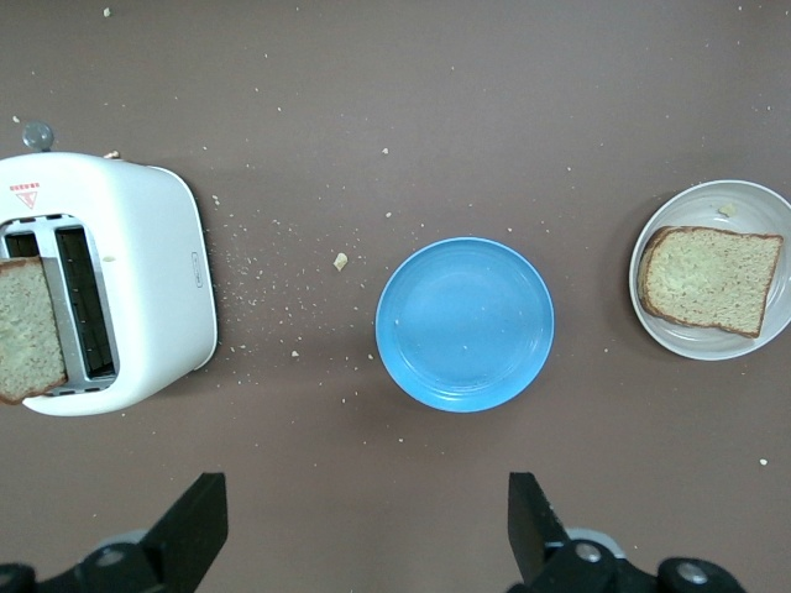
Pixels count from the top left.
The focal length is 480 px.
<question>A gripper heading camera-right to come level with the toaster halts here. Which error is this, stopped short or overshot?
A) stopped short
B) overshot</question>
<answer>B)</answer>
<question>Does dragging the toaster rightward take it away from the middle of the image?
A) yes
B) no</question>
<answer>B)</answer>
